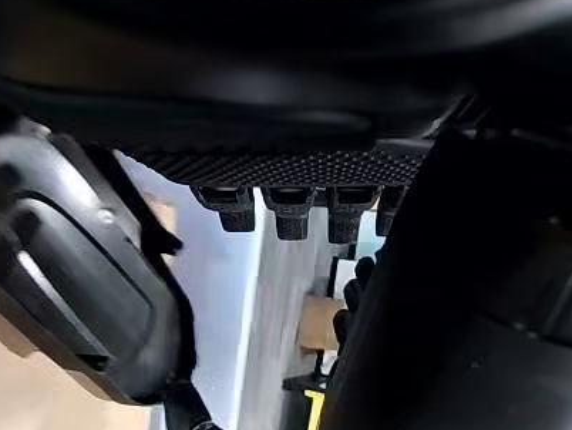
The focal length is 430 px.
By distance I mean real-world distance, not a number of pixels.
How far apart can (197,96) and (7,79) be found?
28 mm

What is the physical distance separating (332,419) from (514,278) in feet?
0.154

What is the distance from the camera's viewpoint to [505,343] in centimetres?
6.2

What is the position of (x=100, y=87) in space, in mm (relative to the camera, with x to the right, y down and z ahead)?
(-26, -18, 67)

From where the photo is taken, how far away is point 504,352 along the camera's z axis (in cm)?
6.3

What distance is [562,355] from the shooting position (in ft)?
0.195

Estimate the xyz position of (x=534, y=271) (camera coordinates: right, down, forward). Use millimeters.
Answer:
(35, 8, 58)

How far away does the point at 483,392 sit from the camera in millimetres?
65

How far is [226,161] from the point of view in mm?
93

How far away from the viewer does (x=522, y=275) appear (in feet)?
0.192

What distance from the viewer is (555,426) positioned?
63mm

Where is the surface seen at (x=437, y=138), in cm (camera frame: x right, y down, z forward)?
(2.2, -1.1, 6.4)

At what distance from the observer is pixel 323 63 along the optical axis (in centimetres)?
5.7

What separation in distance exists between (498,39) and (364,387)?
2.26 inches

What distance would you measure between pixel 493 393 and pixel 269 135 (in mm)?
54

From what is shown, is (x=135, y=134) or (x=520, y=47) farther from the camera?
(x=135, y=134)

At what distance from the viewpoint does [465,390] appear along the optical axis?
0.065m

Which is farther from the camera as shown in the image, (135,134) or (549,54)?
(135,134)

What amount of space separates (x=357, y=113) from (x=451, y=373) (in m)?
0.043

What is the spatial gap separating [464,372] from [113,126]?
0.222ft
